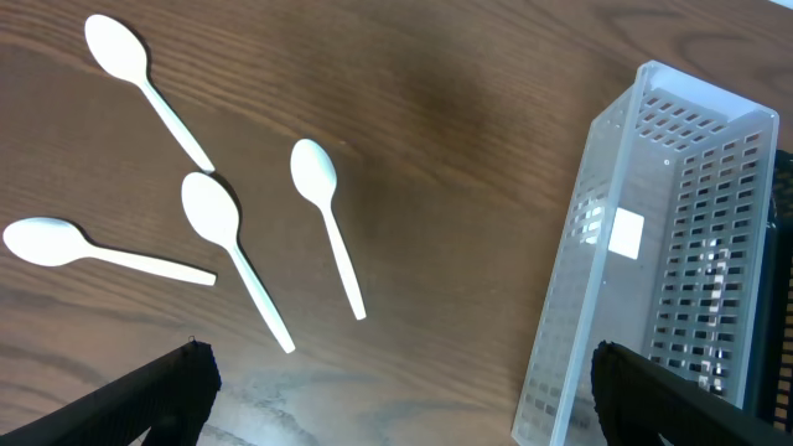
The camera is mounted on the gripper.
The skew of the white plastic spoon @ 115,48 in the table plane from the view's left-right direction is 45°.
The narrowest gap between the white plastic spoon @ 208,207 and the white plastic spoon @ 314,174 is 2.1 in.
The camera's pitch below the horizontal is 77°.
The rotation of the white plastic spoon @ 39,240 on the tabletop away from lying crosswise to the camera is 8°.
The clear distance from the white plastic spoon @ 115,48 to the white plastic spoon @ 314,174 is 2.6 in.
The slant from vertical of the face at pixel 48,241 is 88°.
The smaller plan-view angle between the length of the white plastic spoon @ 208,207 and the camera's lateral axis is 52°.
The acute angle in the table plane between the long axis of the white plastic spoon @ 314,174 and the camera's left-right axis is 67°.
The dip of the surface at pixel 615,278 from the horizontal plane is 0°.
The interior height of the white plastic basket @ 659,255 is 3.6 in.
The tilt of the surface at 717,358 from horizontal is 86°.
